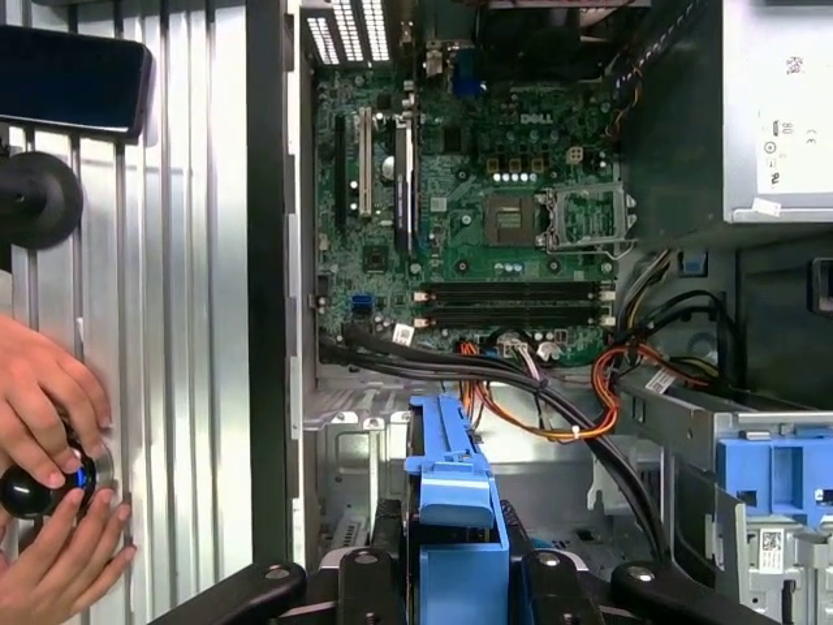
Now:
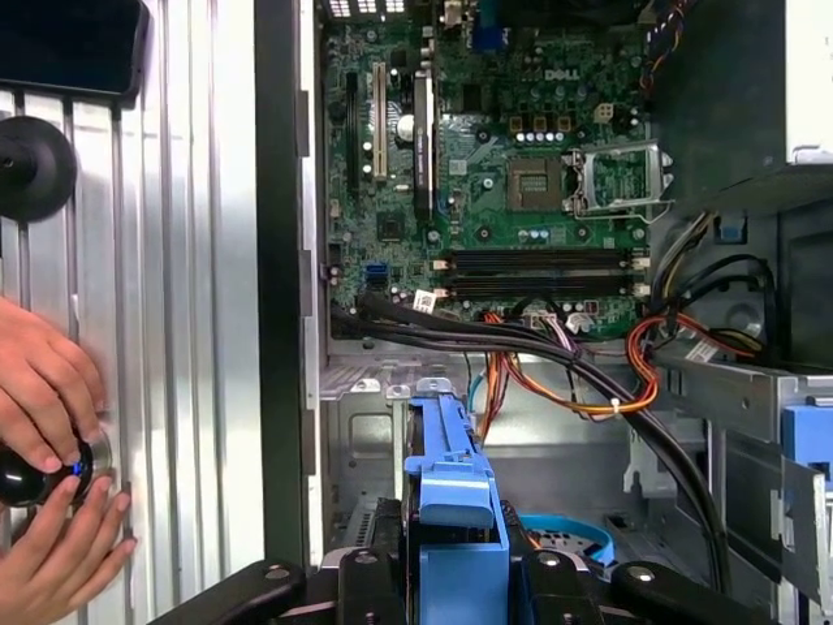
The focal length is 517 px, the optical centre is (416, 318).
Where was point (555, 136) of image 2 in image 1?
[529, 176]
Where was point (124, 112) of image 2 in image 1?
[127, 147]
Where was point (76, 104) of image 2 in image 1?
[82, 140]
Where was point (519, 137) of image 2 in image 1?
[496, 177]
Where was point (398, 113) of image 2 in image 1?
[384, 153]
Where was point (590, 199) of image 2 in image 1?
[561, 236]
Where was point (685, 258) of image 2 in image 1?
[649, 291]
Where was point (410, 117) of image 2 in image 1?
[392, 160]
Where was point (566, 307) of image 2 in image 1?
[538, 337]
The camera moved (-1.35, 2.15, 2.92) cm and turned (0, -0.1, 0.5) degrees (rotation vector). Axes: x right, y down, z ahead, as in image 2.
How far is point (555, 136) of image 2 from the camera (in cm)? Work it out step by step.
Match in image 1: (529, 176)
Lens distortion: small
Corrected for the turn = (529, 176) rotated by (0, 0.1, -0.5) degrees = (529, 175)
Parallax in y = 175 − 136 = 39 px
Pixels from centre = 175 − 318 = -143 px
Depth = (focal length × move down − pixels from centre × move ahead) ÷ parallax = (517 × 2.15 − (-143) × 2.92) ÷ 39 = (1111.55 − (-417.56)) ÷ 39 = 1529.11 ÷ 39 = 39.2 cm
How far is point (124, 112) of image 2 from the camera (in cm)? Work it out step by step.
Match in image 1: (127, 147)
Lens distortion: small
Corrected for the turn = (127, 147) rotated by (0, 0.1, -0.5) degrees = (127, 150)
Parallax in y = 150 − 112 = 38 px
Pixels from centre = 150 − 318 = -168 px
Depth = (focal length × move down − pixels from centre × move ahead) ÷ parallax = (517 × 2.15 − (-168) × 2.92) ÷ 38 = (1111.55 − (-490.56)) ÷ 38 = 1602.11 ÷ 38 = 42.2 cm
